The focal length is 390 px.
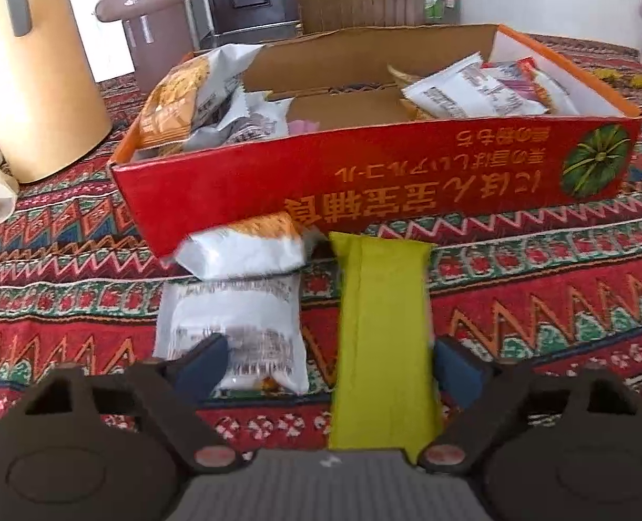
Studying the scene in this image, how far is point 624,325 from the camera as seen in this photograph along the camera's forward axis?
155 mm

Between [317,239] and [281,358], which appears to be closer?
[281,358]

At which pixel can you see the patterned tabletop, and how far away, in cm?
(573, 274), 18.4 cm

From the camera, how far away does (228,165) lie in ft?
0.586

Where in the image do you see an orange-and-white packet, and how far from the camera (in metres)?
[247,250], 0.175 metres

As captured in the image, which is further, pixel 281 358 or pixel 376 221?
pixel 376 221

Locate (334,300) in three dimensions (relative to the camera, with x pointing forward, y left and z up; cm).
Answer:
(19.2, -0.7, -2.0)

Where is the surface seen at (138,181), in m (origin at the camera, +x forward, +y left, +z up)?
(0.179, 0.092, 0.039)

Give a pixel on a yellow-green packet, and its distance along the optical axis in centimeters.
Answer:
(381, 332), 14.6 centimeters

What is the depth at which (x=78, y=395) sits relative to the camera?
73mm

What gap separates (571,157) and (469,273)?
0.317 feet

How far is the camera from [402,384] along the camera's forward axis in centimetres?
13.0

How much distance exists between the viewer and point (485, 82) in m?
0.208

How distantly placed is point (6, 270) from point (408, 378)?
30.1 cm

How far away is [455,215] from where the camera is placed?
0.226 meters

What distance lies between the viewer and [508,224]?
21.6cm

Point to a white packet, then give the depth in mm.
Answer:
[237, 326], 157 mm

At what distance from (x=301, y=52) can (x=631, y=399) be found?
371 mm

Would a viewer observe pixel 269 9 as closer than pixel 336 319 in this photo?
No

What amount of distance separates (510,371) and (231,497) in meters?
0.073

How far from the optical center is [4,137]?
0.963ft

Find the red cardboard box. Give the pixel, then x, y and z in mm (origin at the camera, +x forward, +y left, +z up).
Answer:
(389, 179), at (195, -35, 41)
